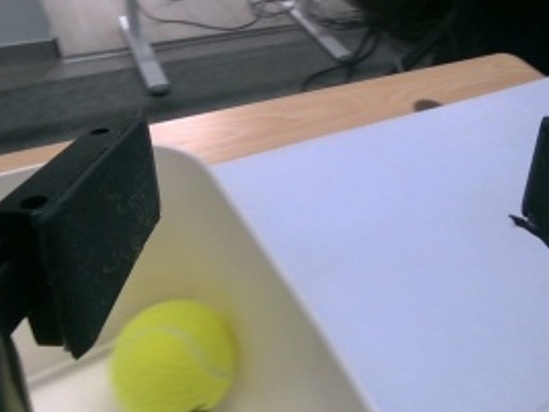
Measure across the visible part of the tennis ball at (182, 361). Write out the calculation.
Physical size ≈ 6.4 cm
Edges: (111, 361), (234, 361)
Size in pixels = 234 - 111 = 123 px
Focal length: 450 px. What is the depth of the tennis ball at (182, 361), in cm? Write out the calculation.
Distance from the camera = focal length * physical size / size in pixels = 450 * 6.4 / 123 = 23.4 cm
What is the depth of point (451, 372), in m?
0.31
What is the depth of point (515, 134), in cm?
53.3
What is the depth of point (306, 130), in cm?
50.4
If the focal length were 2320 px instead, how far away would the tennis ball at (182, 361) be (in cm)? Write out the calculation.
Distance from the camera = focal length * physical size / size in pixels = 2320 * 6.4 / 123 = 120.7 cm
